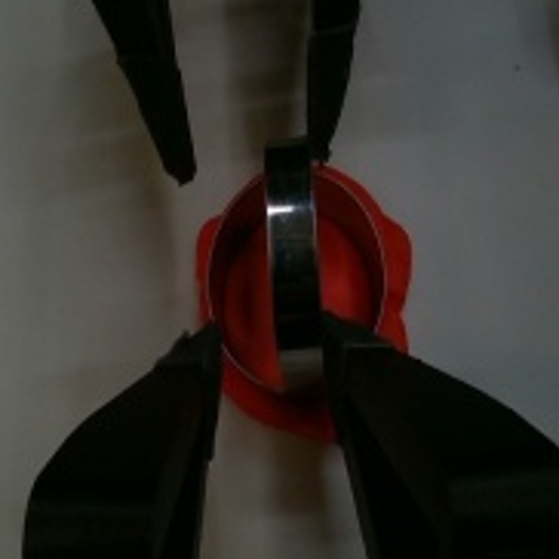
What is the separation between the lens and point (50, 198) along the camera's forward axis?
0.20 m

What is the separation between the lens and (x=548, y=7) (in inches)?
8.09

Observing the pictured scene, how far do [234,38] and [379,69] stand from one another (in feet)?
0.21

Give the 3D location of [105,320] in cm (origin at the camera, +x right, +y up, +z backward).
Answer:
(-7.1, -1.3, -19.0)

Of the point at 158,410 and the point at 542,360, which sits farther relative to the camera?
the point at 542,360

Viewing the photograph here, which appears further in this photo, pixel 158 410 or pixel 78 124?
pixel 78 124

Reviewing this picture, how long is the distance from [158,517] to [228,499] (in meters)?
0.11

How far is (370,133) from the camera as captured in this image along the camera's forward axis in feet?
0.66

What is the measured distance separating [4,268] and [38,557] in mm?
159

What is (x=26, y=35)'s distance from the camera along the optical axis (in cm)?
22.3

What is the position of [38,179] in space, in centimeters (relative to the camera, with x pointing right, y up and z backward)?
(-10.8, 3.3, -20.6)

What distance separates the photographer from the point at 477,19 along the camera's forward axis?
0.679 feet

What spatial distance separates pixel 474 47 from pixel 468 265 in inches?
2.80

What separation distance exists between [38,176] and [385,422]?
178 mm

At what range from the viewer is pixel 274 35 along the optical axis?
0.21 m

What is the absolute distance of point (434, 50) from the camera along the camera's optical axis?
0.674ft

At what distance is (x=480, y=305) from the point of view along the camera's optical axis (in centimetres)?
18.2

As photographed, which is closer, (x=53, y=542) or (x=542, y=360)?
(x=53, y=542)

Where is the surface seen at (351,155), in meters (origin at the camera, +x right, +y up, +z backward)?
(0.029, 0.038, -0.198)

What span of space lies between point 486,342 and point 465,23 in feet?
0.33

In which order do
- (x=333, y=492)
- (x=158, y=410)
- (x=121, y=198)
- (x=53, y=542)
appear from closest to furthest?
(x=53, y=542) → (x=158, y=410) → (x=333, y=492) → (x=121, y=198)

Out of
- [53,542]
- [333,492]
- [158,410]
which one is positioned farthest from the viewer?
[333,492]

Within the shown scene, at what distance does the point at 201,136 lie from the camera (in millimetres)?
205
